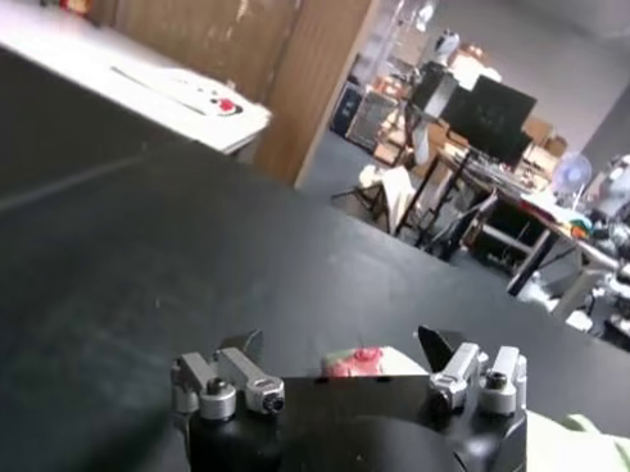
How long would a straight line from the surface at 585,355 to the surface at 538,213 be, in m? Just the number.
1.463
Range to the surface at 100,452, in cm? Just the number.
18.6
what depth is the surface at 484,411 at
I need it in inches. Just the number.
6.5
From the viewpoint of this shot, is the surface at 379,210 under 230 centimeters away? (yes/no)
no
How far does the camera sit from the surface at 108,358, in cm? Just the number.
23.0
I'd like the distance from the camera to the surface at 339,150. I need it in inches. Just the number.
213.8
